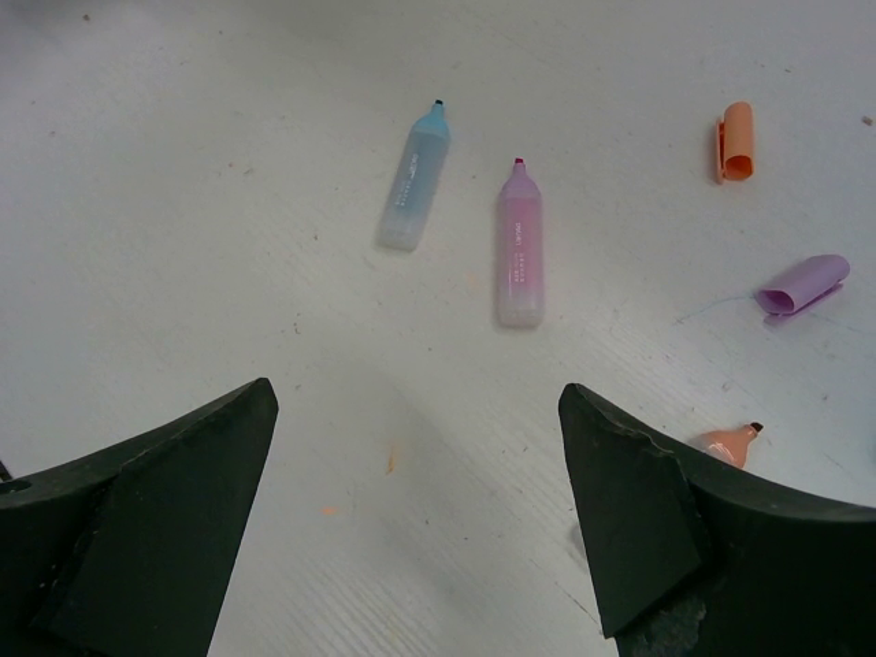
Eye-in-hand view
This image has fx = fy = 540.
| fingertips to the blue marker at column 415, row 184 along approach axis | 18.1cm |
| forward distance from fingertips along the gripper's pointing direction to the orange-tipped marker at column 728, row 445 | 3.8cm |
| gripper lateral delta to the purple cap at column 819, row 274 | right 19.6cm |
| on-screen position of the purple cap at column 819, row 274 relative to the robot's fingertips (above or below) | above |
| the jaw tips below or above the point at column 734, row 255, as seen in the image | below |
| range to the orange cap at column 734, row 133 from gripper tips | 26.3cm |
